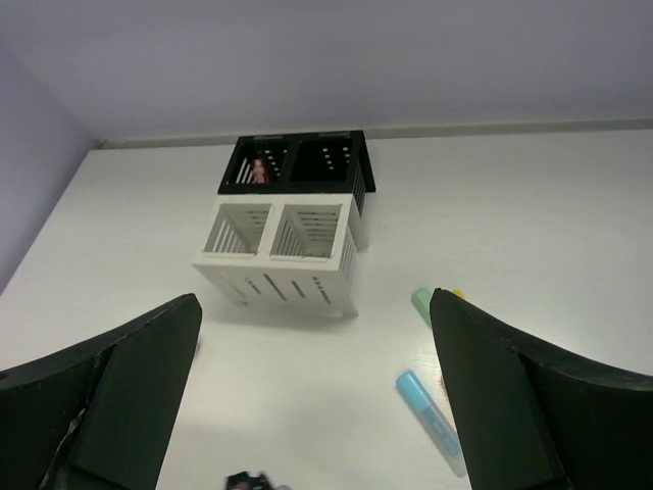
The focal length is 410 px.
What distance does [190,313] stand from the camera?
139 mm

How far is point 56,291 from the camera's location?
2.295ft

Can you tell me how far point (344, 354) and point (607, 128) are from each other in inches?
20.86

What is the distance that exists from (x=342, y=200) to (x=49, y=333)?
0.543 meters

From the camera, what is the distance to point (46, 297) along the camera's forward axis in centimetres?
69.8

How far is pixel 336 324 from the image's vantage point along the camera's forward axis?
0.546 metres

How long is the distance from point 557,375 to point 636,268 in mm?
538

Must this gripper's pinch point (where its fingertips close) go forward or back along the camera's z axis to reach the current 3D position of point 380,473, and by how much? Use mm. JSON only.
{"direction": "forward", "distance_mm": 293}

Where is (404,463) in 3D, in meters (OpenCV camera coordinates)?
(0.084, 0.238, 0.442)

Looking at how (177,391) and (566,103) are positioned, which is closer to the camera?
(177,391)

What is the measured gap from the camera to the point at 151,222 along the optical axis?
0.733 metres

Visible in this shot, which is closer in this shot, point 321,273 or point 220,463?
point 321,273

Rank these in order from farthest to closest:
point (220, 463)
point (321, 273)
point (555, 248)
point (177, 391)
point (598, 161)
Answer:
point (598, 161) → point (555, 248) → point (220, 463) → point (321, 273) → point (177, 391)

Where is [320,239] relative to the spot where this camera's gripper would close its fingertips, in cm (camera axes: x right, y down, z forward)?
(-0.5, -3.1, 39.5)

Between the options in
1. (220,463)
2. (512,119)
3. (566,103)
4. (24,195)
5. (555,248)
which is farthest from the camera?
(24,195)

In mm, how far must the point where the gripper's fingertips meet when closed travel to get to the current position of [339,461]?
383

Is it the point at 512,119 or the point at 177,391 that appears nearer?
the point at 177,391

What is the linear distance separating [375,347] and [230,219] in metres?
0.259

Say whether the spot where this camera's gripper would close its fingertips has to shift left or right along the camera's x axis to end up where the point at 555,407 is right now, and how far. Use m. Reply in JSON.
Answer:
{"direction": "right", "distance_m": 0.044}

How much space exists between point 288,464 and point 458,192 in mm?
439

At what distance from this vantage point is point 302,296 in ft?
1.699

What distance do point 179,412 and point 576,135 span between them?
705mm

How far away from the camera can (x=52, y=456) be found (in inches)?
2.77

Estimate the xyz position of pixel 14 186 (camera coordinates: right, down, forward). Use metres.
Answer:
(-0.607, -0.119, 0.770)

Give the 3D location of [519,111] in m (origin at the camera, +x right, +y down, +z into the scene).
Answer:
(0.311, -0.221, 0.649)

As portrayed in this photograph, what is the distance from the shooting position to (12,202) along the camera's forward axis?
0.767 m

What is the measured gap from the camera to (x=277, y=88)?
0.711 metres
